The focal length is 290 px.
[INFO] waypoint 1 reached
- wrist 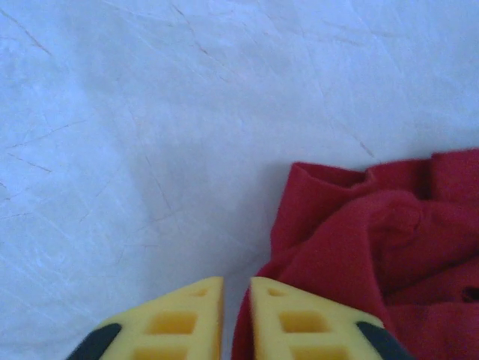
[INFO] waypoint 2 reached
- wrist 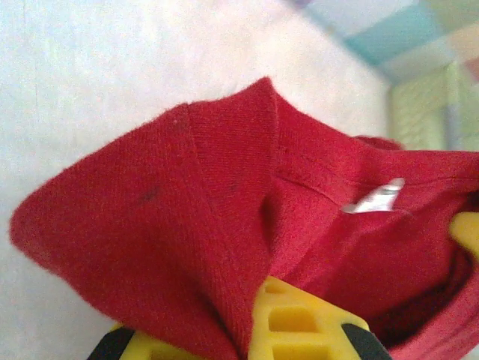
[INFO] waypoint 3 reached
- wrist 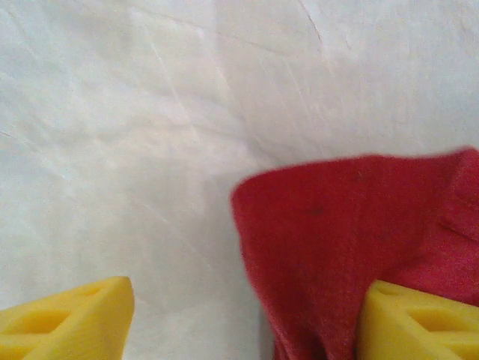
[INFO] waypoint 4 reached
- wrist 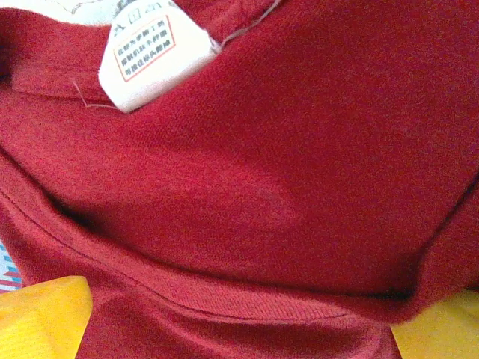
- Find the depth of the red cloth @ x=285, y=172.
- ~8.5 cm
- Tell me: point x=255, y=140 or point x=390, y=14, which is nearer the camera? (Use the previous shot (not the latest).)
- point x=255, y=140
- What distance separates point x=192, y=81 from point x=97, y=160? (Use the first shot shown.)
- ~5.2 cm
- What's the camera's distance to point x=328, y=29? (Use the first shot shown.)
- ~13.9 cm
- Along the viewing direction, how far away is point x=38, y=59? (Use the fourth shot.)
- ~12.2 cm
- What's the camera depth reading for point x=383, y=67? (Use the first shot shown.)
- ~14.6 cm
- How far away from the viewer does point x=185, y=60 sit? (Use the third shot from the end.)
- ~21.4 cm
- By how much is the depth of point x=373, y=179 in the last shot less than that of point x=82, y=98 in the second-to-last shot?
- 3.7 cm
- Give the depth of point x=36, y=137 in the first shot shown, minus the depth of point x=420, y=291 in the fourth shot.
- 3.8 cm
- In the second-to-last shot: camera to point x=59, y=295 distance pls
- ~7.7 cm
